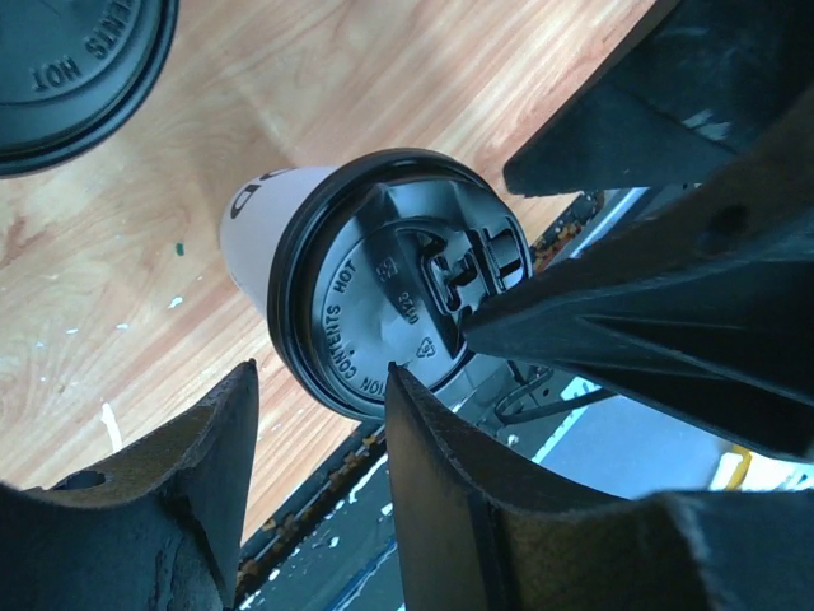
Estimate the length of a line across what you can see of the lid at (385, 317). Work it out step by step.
True size ≈ 8.5 cm
Opposite edges: (354, 417), (437, 155)
Size in the image = √((437 − 354)² + (417 − 155)²) = 275 px
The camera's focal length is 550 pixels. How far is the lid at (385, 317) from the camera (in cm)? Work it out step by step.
Depth = focal length × true size / size in the image = 550 × 8.5 / 275 = 17.0 cm
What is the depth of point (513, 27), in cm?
30.2
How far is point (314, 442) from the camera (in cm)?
32.4
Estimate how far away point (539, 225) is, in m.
0.36
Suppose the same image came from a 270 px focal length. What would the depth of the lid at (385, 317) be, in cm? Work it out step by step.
Depth = focal length × true size / size in the image = 270 × 8.5 / 275 = 8.3 cm
